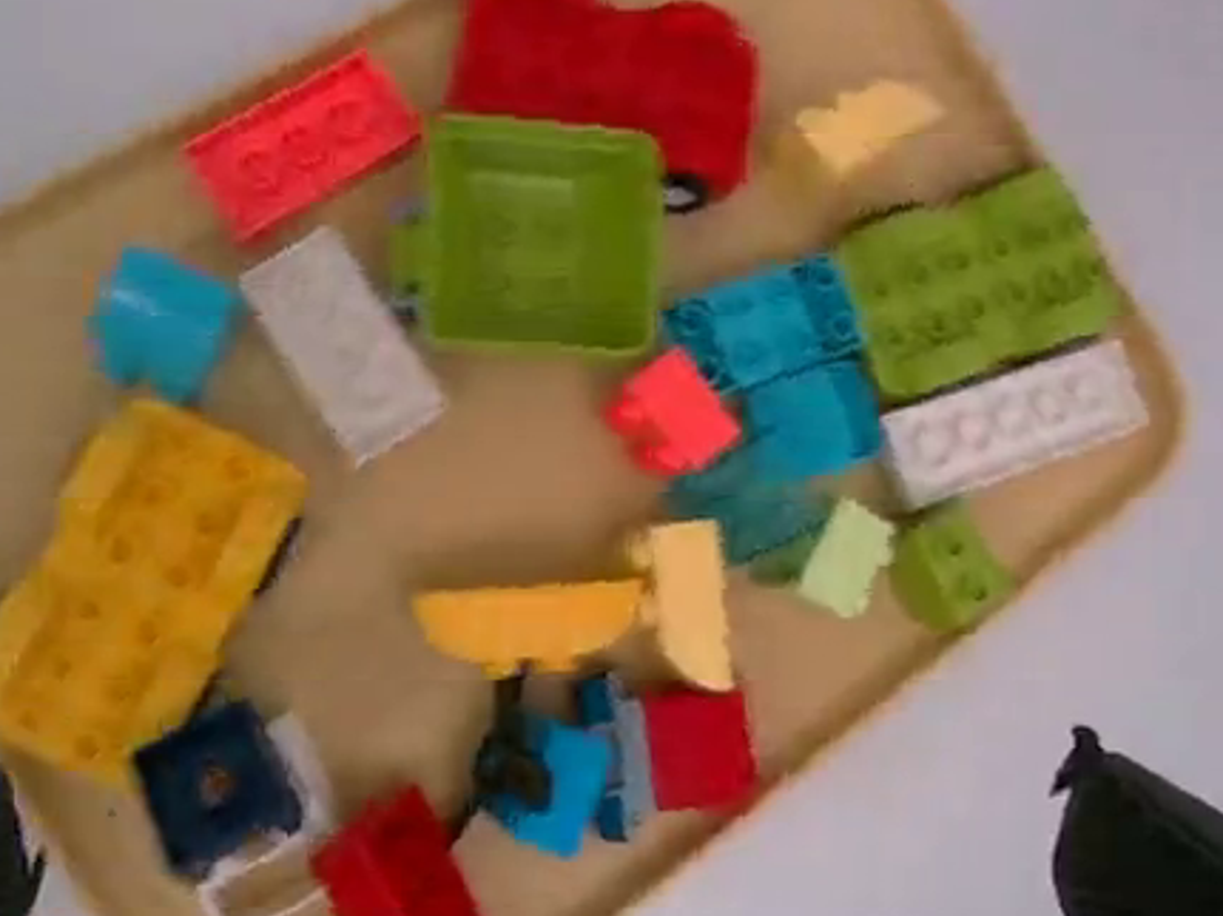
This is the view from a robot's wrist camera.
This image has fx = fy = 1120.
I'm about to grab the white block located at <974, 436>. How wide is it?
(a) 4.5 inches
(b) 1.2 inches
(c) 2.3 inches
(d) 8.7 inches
(b)
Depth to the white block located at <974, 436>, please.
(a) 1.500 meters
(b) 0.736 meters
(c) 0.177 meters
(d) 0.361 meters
(d)
